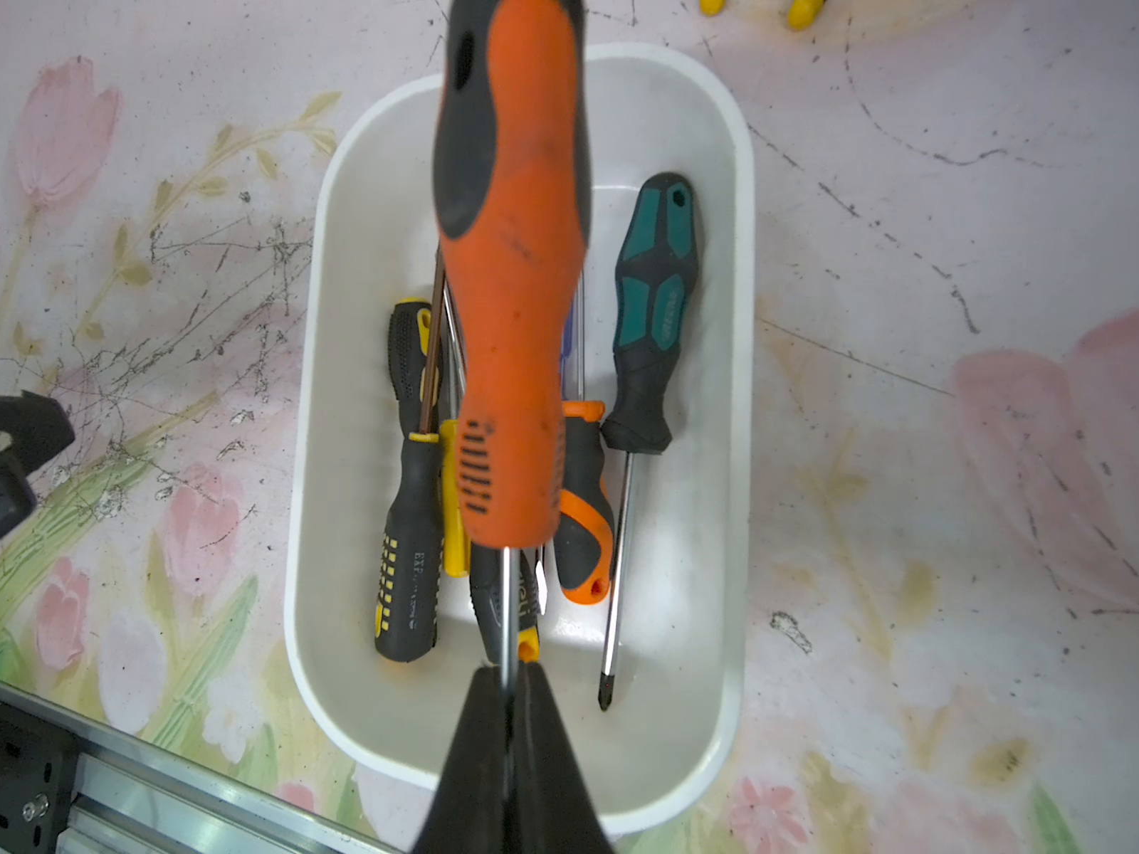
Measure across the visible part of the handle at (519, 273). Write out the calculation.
Real size: about 2.1 cm
Endpoints: (448, 273), (579, 273)
Size in the image = 579 - 448 = 131 px
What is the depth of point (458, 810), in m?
0.061
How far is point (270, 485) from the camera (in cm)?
27.9
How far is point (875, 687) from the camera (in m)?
0.186
